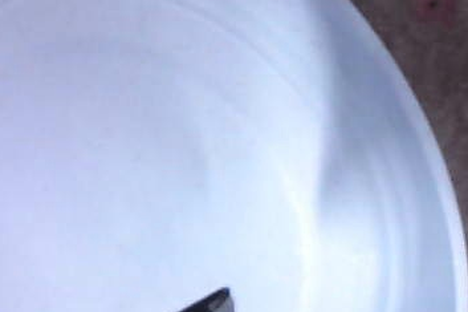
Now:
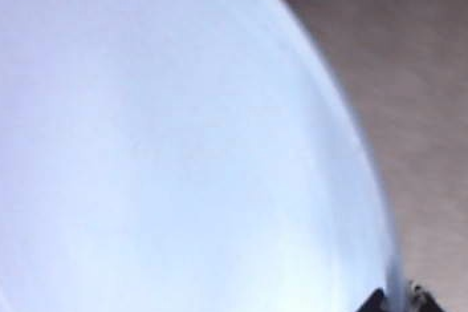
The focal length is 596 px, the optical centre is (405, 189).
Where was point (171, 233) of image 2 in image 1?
out of view
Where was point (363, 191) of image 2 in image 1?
moved
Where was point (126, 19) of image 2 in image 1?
out of view
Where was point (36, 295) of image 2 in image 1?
out of view
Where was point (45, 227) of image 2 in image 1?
out of view
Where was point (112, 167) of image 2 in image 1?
out of view
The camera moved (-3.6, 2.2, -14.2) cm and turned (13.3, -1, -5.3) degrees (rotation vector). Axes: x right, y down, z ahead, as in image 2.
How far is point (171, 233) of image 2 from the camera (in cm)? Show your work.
Match in image 1: out of view, so can't triangulate
Depth by eye ≈ 17.4 cm
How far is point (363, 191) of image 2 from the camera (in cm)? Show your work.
Match in image 1: it moved, so can't triangulate
Depth by eye ≈ 14.8 cm
